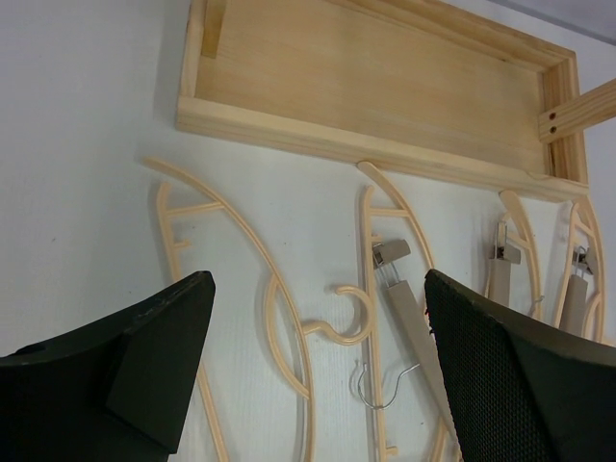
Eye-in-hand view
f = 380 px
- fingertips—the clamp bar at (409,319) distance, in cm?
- 31.9 centimetres.
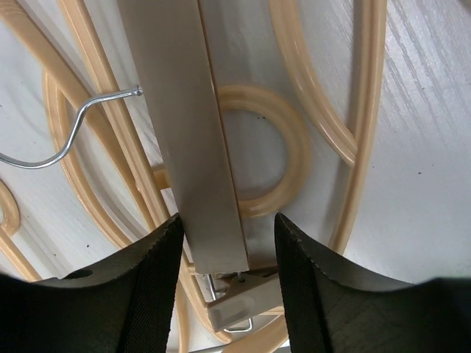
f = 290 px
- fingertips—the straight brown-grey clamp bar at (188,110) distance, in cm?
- 6.3 centimetres.
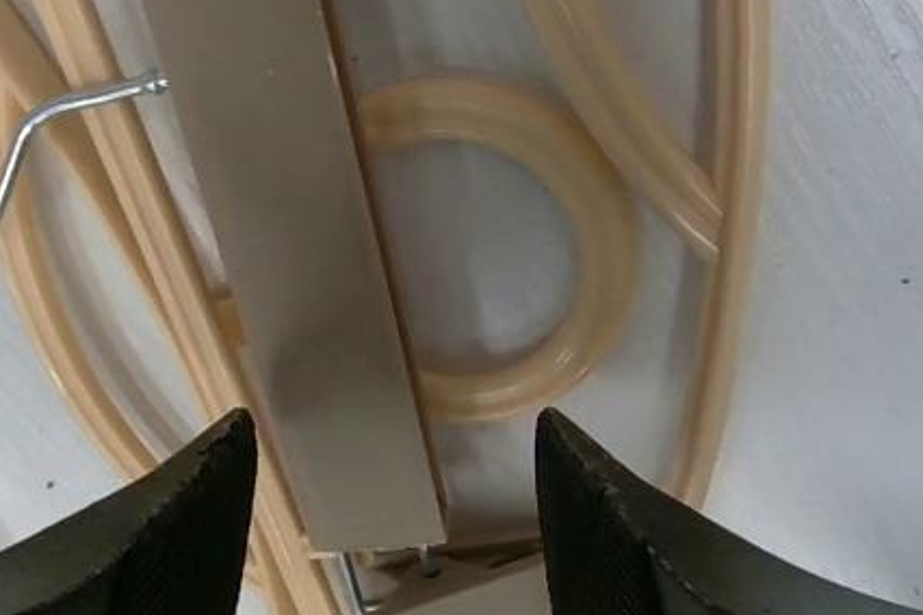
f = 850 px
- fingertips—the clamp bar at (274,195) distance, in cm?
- 4.4 centimetres.
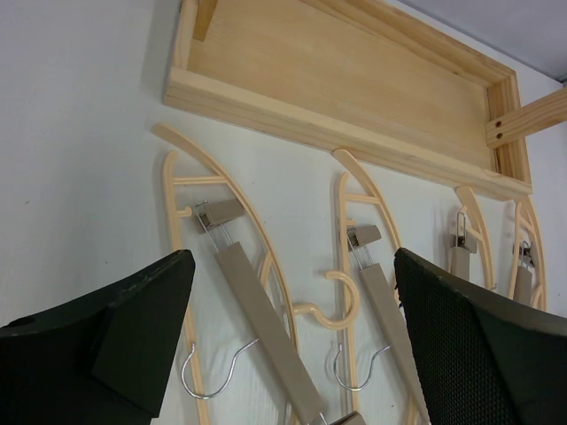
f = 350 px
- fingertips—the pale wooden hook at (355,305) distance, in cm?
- 28.2 centimetres.
